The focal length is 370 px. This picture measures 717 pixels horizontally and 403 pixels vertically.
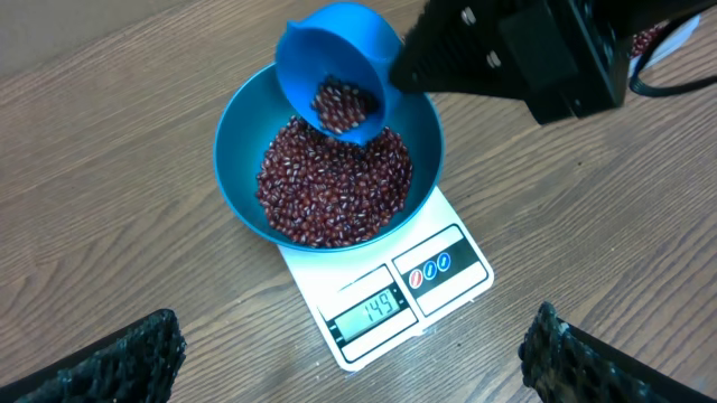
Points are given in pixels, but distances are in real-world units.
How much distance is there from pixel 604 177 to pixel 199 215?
0.40 metres

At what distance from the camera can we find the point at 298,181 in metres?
0.30

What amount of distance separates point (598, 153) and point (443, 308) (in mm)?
234

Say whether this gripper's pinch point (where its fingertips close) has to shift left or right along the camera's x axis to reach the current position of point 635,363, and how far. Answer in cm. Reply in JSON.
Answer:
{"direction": "right", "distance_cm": 5.3}

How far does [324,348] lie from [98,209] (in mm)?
262

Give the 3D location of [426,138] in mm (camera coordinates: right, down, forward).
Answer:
(53, -51, 293)

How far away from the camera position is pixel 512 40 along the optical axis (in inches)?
5.34

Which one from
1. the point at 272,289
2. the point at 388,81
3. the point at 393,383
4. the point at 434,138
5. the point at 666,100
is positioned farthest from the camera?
the point at 666,100

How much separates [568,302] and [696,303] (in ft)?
0.36

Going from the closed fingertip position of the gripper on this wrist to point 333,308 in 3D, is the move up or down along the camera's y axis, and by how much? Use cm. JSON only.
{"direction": "down", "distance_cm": 5.4}

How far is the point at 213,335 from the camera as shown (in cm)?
31.3

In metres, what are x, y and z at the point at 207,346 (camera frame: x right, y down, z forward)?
(-0.130, 0.124, 0.310)

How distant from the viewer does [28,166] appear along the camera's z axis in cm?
37.7

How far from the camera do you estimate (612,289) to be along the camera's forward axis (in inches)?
12.69

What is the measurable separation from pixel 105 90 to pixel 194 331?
0.30 meters

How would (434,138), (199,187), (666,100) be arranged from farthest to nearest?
(666,100), (199,187), (434,138)

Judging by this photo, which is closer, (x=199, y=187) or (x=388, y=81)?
(x=388, y=81)

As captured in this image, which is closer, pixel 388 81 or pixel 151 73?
pixel 388 81

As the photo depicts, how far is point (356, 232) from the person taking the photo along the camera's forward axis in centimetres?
28.5

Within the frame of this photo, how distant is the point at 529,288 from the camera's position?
0.32 metres

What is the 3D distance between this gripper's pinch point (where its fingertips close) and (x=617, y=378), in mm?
56

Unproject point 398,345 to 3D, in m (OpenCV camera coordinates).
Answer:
(0.032, 0.121, 0.308)

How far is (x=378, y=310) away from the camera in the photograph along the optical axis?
0.30 meters

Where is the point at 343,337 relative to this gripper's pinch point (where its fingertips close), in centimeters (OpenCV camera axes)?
(-1.2, 7.6, 20.0)

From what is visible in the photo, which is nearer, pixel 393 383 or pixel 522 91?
pixel 522 91

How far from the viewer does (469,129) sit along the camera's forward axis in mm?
384

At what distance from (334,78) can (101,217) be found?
0.907 ft
